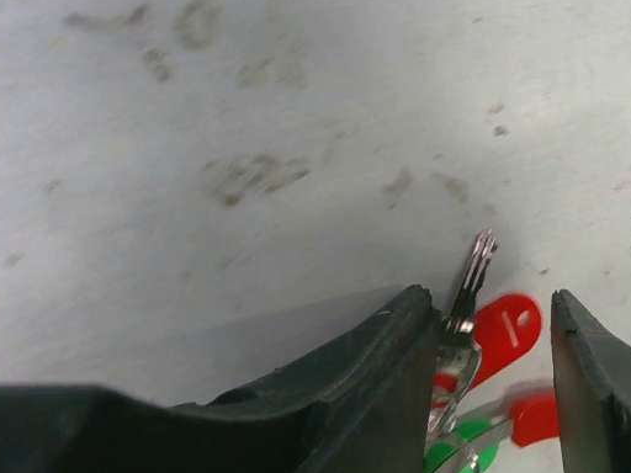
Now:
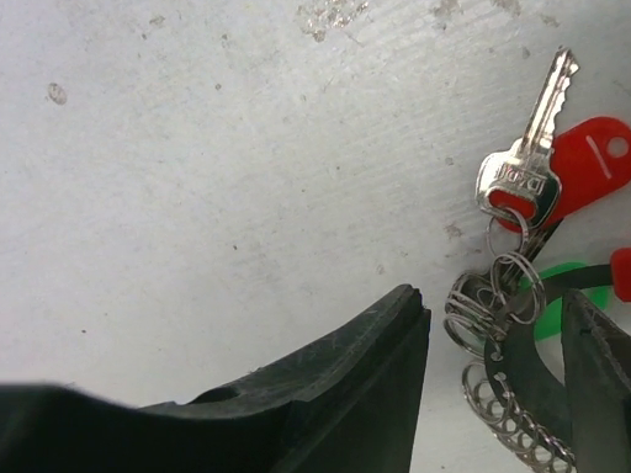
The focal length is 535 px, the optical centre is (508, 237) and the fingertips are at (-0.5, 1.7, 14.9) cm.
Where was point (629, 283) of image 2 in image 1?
[524, 437]
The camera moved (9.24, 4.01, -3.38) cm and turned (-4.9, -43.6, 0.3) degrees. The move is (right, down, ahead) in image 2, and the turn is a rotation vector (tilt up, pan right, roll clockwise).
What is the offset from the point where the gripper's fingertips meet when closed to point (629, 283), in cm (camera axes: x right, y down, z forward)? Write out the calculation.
Same point in image 1: (524, 437)
Lens distortion: small
With the camera's turn undone = (524, 437) rotated by (4.9, 43.6, -0.3) degrees = (1039, 453)
Shift in x = 1039 - 629 = 410 px
Pixels from centre = 1039 - 508 = 531 px
Depth = (focal length * move right - pixels from centre * move ahead) / shift = (535 * 9.24 - 531 * (-3.38)) / 410 = (4943.4 - (-1794.78)) / 410 = 6738.18 / 410 = 16.4 cm
Right of the camera = (x - centre x) * depth / focal length = (629 - 508) * 16.4 / 535 = 3.7 cm
Down from the camera = (y - centre y) * depth / focal length = (283 - 237) * 16.4 / 535 = 1.4 cm
Offset = (right, down, depth) - fingertips = (3.7, 1.4, 16.4) - (-0.5, 1.7, 14.9) = (4.2, -0.3, 1.5) cm
Between the fingers? maybe
